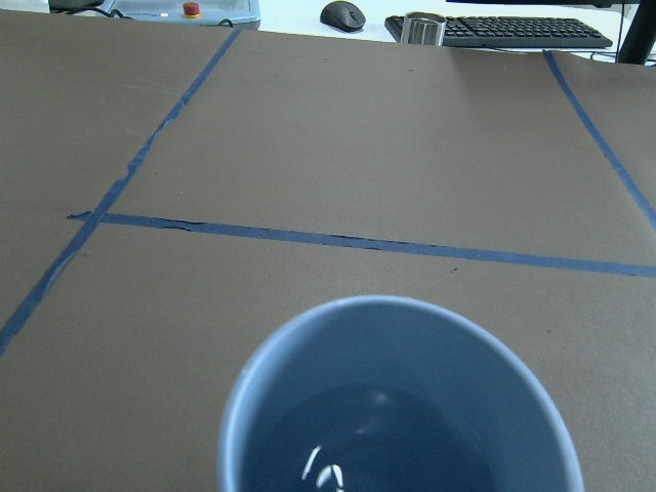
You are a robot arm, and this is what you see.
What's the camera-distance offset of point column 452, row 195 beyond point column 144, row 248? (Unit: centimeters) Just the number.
6.3
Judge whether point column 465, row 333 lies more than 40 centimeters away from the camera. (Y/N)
N
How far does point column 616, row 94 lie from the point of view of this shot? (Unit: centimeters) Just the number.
52.9
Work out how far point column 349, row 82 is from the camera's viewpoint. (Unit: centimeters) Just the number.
51.3
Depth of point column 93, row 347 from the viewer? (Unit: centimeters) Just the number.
24.5
